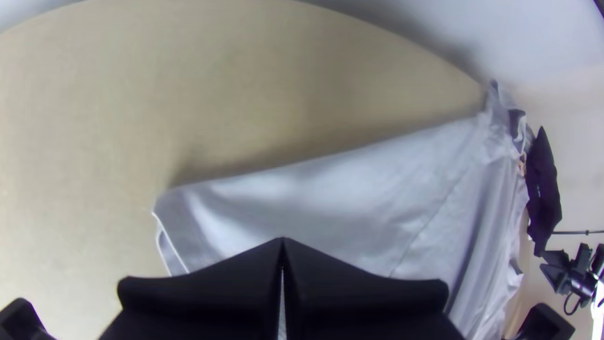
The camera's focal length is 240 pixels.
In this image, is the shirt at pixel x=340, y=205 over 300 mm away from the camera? No
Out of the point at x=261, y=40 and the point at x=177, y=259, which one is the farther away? The point at x=261, y=40
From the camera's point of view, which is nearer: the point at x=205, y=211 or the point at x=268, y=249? The point at x=268, y=249
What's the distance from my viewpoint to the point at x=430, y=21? 363 mm
